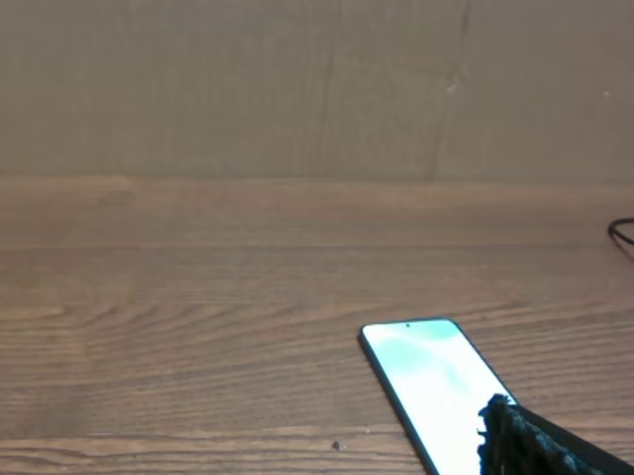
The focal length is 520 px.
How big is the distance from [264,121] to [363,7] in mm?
159

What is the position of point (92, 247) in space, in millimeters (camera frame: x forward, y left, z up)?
(441, 200, -9)

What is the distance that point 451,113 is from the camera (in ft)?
2.113

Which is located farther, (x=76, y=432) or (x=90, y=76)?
(x=90, y=76)

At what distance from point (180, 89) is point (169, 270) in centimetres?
23.4

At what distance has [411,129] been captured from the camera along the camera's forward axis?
64.2cm

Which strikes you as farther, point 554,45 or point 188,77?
point 554,45

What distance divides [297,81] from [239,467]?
1.412ft

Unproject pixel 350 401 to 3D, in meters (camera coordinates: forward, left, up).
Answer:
(0.329, -0.020, -0.102)

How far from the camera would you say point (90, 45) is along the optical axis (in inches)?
20.45

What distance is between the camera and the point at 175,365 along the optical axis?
33.3cm

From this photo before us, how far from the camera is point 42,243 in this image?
43.9 cm

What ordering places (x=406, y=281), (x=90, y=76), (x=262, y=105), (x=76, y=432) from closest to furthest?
(x=76, y=432) < (x=406, y=281) < (x=90, y=76) < (x=262, y=105)

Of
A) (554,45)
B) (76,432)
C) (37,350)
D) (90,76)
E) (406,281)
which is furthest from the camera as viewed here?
(554,45)

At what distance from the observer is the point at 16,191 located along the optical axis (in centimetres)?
51.9

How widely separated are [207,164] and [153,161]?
64mm

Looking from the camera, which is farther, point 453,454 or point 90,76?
point 90,76

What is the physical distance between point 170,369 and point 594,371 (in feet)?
0.958

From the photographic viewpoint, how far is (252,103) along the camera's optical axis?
58.5 centimetres

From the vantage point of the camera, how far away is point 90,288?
1.287 feet

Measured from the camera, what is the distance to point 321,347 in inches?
14.60

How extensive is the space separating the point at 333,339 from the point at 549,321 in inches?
7.02

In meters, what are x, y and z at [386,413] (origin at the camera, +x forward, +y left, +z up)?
(0.326, -0.041, -0.107)
